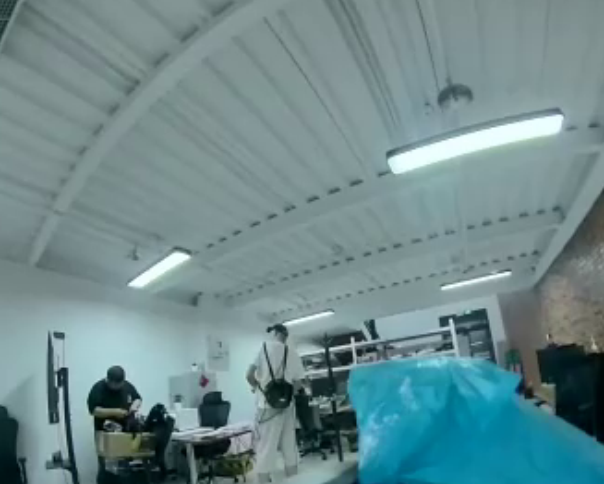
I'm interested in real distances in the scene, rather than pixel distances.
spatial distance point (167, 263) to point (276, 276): 1.90 m
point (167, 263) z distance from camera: 2.76 m
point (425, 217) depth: 3.02 m
